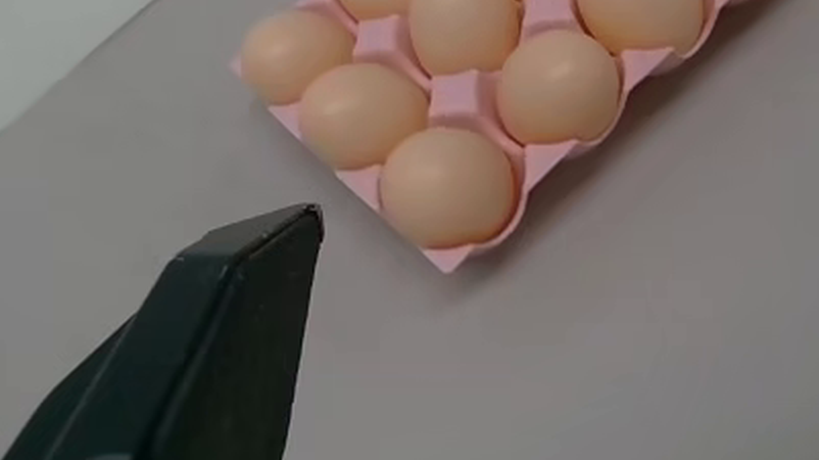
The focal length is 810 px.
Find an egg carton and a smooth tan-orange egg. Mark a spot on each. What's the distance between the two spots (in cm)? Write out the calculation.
Egg carton: pixel (462, 99), depth ≈ 26.7 cm
Smooth tan-orange egg: pixel (462, 17), depth ≈ 27.4 cm
Offset in the image plane ≈ 2.9 cm
Depth offset = 27.4 - 26.7 = 0.7 cm
Distance = sqrt(offset in the image plane^2 + depth offset^2) = sqrt(2.9^2 + 0.7^2) = 3.0 cm
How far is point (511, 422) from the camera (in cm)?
23.8
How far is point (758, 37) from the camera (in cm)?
29.6
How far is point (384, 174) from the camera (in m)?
0.25
